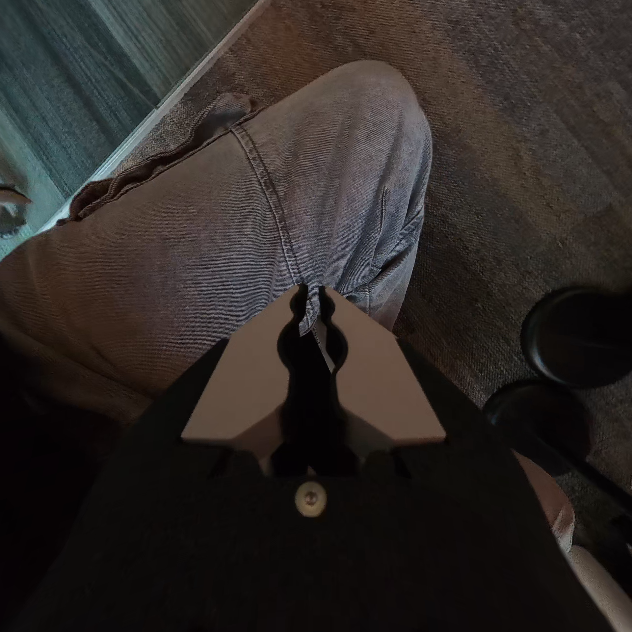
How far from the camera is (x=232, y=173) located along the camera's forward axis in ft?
0.529

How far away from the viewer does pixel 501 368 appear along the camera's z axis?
67.6cm

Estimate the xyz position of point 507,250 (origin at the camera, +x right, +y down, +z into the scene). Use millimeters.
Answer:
(472, -161, 655)

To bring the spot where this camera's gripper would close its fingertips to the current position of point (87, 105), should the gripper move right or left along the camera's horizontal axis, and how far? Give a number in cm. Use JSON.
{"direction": "left", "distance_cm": 70.2}

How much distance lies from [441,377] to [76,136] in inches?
48.62

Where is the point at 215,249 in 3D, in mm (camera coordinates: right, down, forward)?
(-63, -42, 168)

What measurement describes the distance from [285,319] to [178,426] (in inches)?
2.06

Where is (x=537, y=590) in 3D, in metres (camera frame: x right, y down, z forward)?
(0.033, 0.041, 0.039)

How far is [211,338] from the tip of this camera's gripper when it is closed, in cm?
7.9

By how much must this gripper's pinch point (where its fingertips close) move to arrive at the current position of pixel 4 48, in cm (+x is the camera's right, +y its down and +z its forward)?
(-100.1, -84.3, 70.0)

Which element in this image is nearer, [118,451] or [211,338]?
[118,451]

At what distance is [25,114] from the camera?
2.812 feet

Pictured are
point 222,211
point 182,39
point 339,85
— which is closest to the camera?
point 222,211

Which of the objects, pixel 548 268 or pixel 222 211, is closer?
pixel 222 211

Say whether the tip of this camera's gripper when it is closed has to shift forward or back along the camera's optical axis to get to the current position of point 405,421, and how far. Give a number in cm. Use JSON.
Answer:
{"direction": "back", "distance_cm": 8.5}

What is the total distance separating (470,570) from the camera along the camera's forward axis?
41 millimetres

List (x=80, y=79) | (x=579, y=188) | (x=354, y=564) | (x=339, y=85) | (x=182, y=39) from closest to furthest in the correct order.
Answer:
(x=354, y=564) < (x=339, y=85) < (x=579, y=188) < (x=182, y=39) < (x=80, y=79)

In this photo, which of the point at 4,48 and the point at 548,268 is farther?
the point at 4,48

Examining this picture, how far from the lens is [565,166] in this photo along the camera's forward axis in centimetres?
62.1

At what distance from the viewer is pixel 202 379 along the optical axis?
0.080m

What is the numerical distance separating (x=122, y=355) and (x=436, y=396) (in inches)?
7.70

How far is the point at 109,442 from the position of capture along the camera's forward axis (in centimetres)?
19.2

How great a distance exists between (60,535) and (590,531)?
106.1cm

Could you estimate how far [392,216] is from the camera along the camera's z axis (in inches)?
6.43

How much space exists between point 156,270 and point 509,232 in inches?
30.38

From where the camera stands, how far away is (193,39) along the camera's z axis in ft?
2.440

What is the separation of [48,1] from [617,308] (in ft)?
5.856
